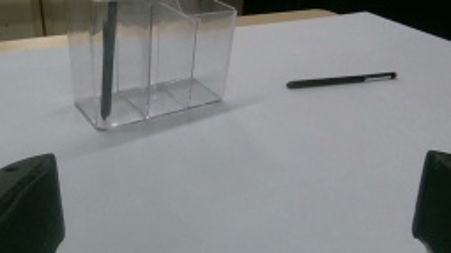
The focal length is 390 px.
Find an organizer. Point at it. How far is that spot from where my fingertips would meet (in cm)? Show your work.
Where the fingertips would meet: pixel (233, 168), depth ≈ 11.4 cm
Organizer: pixel (160, 30), depth ≈ 28.2 cm
Ahead = object depth − fingertip depth = 28.2 − 11.4 = 16.8 cm
Right of the fingertips ≈ -3.9 cm
Down from the fingertips ≈ -9.0 cm
Distance = √(ahead² + right² + down²) = √(16.8² + (-3.9)² + (-9.0)²) = 19.5 cm
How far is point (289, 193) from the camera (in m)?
0.262
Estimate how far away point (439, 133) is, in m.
0.354
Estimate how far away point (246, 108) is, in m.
0.357
